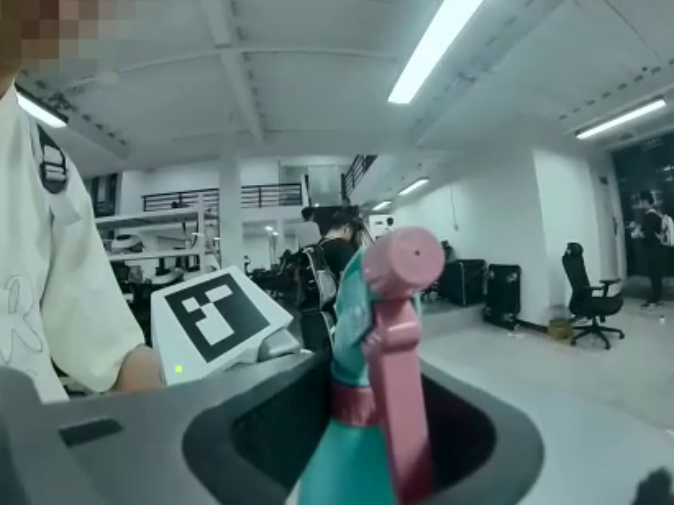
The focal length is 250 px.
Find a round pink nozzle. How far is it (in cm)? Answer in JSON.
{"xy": [404, 261], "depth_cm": 7.5}
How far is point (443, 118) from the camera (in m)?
2.880
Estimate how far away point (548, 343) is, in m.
2.579
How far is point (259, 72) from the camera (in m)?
1.954
